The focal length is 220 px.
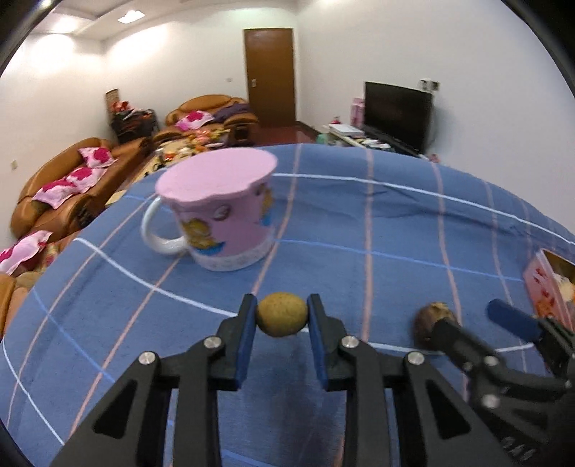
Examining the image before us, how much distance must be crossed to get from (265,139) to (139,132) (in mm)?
2100

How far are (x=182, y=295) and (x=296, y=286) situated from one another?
0.10 m

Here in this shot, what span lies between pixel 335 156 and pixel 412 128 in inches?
55.92

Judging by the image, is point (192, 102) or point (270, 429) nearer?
point (270, 429)

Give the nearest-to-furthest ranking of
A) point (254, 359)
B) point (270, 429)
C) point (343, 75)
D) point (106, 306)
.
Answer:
point (270, 429) < point (254, 359) < point (106, 306) < point (343, 75)

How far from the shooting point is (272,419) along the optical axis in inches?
3.80

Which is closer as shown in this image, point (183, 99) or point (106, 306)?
point (106, 306)

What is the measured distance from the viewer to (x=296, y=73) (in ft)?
10.34

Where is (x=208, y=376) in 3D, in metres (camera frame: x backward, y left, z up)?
(-0.060, 0.024, -0.043)

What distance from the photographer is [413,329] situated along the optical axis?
13.3 cm

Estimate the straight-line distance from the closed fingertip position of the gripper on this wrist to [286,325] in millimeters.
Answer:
32

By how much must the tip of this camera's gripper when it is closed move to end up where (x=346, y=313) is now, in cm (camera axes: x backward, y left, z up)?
(-1.9, -4.8, -1.5)

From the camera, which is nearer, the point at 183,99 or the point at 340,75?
the point at 340,75

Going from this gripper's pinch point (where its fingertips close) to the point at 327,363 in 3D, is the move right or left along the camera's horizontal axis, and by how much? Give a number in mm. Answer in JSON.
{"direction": "right", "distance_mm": 17}

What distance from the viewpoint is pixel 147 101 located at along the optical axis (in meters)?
2.74

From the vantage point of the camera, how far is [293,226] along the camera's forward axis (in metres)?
0.23

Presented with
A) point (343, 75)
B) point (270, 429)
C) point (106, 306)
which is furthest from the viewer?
point (343, 75)

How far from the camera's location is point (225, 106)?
285.5 cm

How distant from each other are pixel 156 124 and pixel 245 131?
1783 mm

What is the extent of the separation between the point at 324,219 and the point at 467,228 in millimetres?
178

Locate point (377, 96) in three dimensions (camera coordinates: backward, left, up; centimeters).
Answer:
(-136.6, -78.4, 121.6)

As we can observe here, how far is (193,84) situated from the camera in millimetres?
2837

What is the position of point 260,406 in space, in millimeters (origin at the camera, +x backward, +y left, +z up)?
(-103, 12, -93)

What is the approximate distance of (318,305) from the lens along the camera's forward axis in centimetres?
10.4

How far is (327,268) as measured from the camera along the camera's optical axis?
0.18 metres

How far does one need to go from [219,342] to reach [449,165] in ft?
5.25

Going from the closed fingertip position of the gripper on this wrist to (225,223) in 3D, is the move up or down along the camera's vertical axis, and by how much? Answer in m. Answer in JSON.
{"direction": "up", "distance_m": 0.050}
